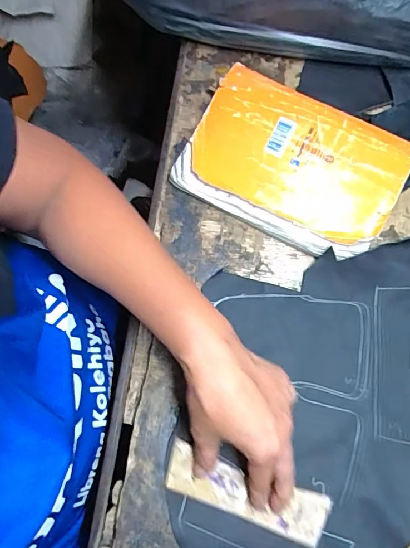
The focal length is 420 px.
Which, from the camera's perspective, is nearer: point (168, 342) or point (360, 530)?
point (168, 342)

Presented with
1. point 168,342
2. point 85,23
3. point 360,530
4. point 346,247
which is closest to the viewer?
point 168,342

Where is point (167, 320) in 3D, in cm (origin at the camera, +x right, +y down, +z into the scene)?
(-2.7, 3.3, 29.7)

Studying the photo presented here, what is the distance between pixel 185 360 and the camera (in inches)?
11.44

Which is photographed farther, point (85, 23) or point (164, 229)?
point (85, 23)

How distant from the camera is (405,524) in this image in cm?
33.4

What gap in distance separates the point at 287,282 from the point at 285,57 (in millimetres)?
247

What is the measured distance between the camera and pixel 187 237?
0.404m

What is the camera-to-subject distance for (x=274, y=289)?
1.279ft

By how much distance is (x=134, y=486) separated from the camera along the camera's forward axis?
13.39 inches

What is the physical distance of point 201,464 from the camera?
32.6cm

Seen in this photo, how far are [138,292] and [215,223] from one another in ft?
0.431

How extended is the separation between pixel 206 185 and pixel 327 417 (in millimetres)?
236

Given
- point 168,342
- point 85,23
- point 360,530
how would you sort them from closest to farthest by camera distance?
point 168,342 → point 360,530 → point 85,23

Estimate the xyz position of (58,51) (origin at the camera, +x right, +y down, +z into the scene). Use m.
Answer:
(-0.365, -0.550, 1.049)

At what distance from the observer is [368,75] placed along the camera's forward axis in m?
0.459

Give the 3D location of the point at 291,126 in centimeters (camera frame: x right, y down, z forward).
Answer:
(8.3, -14.2, 41.1)

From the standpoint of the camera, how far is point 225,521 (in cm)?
33.3

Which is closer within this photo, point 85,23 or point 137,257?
point 137,257

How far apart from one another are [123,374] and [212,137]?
24.0 centimetres

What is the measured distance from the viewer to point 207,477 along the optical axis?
0.340 m

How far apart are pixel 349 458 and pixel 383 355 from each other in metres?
0.093

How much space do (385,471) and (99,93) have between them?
1039 mm
